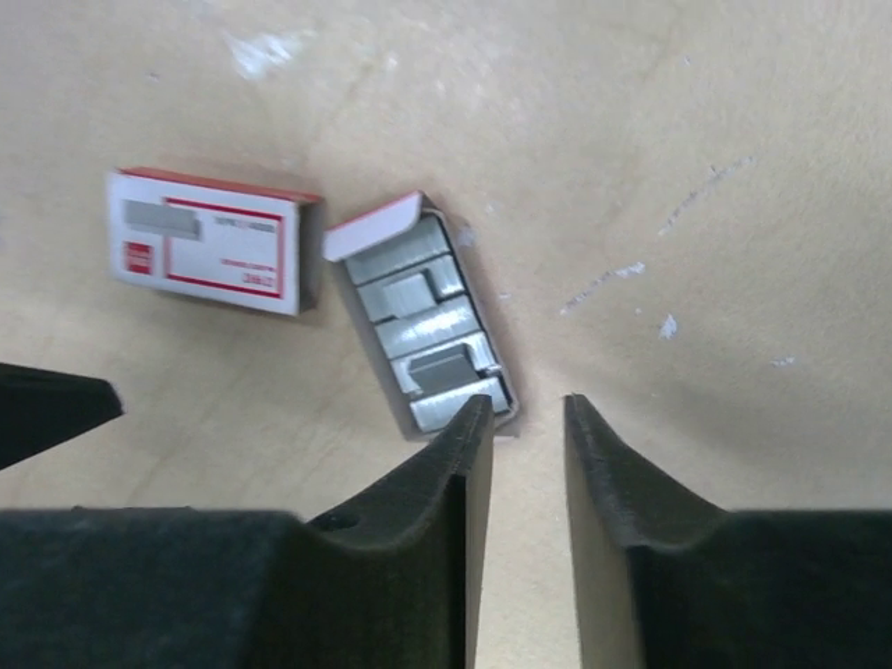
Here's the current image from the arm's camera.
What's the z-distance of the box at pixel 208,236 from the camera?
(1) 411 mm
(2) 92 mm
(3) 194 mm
(3)

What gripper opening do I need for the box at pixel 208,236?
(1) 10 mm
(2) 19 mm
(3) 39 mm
(3)

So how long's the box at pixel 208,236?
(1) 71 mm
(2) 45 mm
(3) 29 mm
(1)

